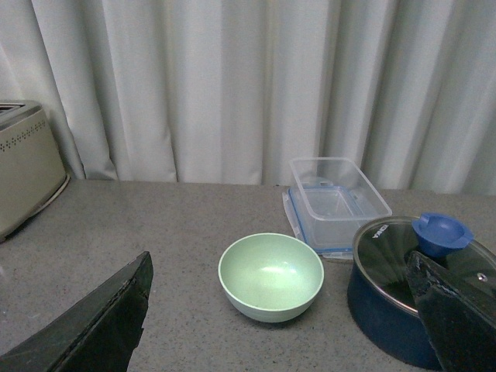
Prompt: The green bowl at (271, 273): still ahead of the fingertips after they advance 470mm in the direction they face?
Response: nope

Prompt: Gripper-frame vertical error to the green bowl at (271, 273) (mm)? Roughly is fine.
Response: 262mm down

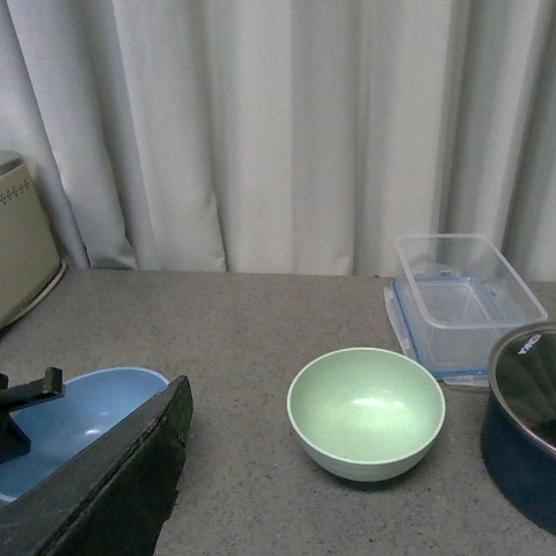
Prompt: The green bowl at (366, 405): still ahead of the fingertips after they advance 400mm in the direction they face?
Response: nope

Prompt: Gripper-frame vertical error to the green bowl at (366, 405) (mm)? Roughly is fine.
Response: 261mm down

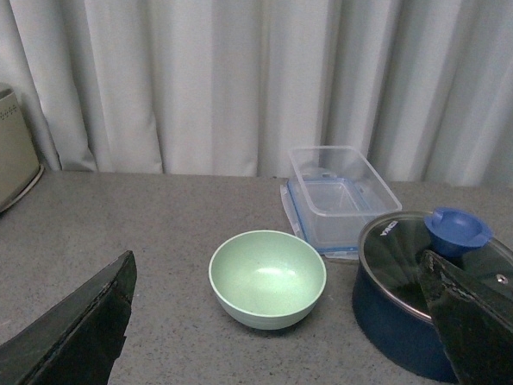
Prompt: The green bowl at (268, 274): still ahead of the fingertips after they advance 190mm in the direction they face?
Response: yep

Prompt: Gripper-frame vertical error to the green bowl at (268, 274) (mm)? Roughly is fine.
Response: 262mm down

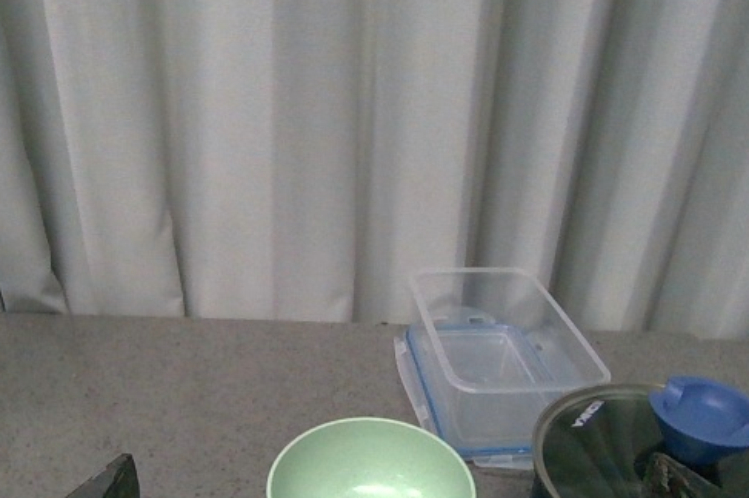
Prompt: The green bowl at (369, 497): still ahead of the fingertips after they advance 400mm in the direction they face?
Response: nope

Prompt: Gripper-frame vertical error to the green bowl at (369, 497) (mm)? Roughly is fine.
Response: 263mm down

